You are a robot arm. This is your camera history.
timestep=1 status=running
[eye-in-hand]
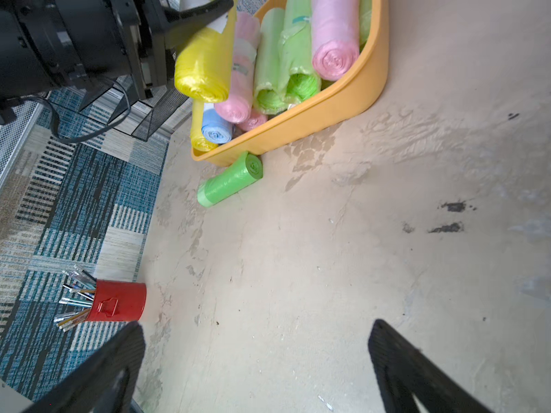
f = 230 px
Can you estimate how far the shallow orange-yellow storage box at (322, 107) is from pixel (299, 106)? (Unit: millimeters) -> 27
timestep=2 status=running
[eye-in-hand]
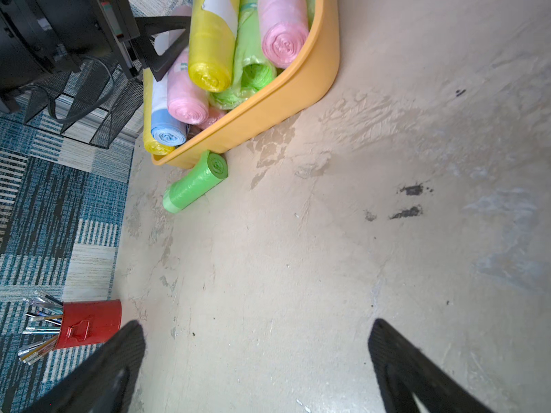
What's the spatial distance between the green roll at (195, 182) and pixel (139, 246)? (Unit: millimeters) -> 304
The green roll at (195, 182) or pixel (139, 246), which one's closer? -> green roll at (195, 182)
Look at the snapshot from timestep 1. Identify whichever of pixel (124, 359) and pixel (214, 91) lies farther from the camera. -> pixel (214, 91)
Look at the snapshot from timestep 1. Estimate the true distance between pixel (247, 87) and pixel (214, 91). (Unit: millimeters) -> 99
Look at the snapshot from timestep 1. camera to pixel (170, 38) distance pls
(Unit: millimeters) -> 176
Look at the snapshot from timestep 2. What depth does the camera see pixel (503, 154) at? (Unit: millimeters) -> 173
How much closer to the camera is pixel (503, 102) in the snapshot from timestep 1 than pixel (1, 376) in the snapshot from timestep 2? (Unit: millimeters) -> 266
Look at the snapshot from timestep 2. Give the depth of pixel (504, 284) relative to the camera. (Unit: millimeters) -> 159
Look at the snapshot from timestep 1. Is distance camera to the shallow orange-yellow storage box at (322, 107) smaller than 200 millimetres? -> No.
